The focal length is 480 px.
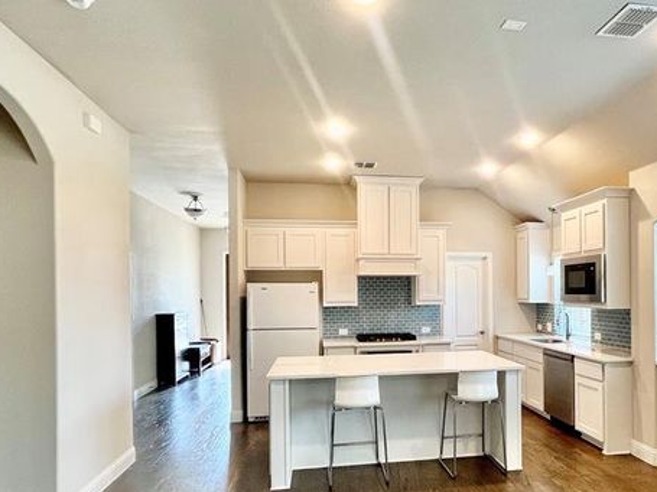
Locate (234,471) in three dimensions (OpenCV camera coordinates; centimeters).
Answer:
(-75, 189, 400)

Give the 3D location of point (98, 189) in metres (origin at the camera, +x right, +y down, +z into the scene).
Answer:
(-1.63, -0.37, 3.90)

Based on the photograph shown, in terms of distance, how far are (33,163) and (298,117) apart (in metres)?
1.79

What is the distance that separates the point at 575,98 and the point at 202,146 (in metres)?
3.37

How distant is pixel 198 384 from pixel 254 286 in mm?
3299

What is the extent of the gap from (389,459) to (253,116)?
3.05 m

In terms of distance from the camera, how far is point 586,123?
12.7 feet

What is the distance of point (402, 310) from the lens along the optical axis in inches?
243

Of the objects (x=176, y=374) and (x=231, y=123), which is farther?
(x=176, y=374)

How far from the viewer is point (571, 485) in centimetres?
324

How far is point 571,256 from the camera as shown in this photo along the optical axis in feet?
15.0

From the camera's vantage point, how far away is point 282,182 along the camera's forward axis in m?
6.29

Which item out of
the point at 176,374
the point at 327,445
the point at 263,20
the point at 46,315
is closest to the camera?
the point at 263,20

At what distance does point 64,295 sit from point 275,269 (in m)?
2.87

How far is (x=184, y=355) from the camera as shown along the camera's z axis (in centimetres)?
867

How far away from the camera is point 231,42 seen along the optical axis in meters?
2.92

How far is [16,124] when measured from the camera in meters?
3.24

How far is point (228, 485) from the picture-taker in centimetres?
370

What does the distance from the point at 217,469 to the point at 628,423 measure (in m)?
3.63

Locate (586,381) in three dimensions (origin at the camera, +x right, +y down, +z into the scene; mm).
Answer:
(2457, 1292, 4162)

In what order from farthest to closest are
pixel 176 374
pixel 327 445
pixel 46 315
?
pixel 176 374
pixel 327 445
pixel 46 315

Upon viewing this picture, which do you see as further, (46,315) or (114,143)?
(114,143)
